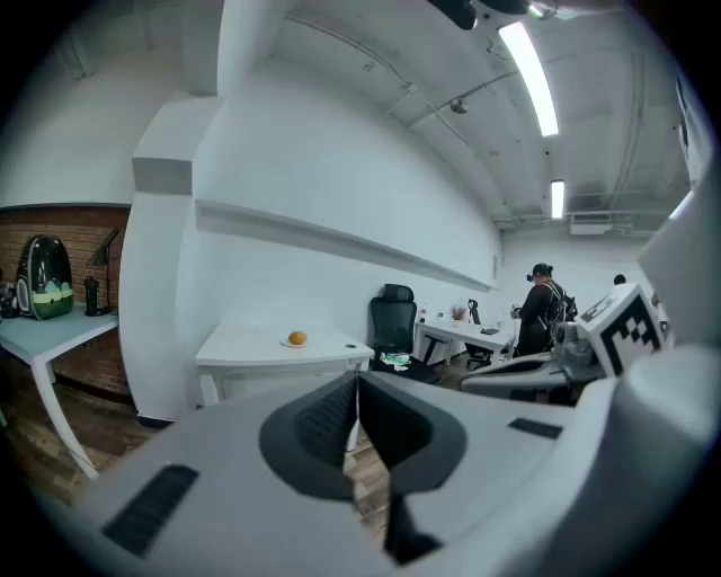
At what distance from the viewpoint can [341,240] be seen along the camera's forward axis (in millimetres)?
1387

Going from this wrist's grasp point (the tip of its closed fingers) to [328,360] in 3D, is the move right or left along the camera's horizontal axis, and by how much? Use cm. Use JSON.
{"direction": "left", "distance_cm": 15.8}

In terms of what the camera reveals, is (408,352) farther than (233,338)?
Yes

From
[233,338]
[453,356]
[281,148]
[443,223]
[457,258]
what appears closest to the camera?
[233,338]

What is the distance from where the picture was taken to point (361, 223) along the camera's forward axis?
1.298 meters

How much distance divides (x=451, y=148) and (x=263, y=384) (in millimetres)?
3479

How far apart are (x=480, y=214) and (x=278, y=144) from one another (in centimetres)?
358.0

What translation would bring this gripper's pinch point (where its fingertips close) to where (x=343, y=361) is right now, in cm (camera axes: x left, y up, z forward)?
(9.6, -30.9, 69.4)

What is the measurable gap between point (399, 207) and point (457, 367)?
245.7 cm

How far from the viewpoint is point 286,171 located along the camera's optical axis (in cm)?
95.0

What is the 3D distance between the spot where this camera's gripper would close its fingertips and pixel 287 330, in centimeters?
104.0

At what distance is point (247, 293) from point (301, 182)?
0.839 meters

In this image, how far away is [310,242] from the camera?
4.069 feet

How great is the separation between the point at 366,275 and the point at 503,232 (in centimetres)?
476.5

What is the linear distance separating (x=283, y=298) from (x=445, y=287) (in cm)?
213.2

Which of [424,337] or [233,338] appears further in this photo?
[424,337]

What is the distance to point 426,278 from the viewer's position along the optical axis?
6.714 feet

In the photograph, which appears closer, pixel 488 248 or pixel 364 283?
pixel 364 283

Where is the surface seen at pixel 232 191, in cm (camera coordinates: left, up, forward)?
(75.9, 57.9, 78.5)

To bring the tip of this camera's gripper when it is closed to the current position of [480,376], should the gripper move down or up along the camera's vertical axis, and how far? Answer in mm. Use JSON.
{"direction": "down", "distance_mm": 27}

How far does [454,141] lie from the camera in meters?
1.705

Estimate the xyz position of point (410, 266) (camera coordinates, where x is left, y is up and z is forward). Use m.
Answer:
(-0.563, 0.248, 1.867)

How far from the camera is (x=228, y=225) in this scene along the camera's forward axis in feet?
3.002

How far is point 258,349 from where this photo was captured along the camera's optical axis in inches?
26.13

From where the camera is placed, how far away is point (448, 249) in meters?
2.066

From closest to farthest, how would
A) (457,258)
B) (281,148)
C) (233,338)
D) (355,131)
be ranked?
1. (233,338)
2. (281,148)
3. (355,131)
4. (457,258)

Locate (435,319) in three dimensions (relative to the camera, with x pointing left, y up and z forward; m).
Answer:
(-1.024, -0.428, 2.202)
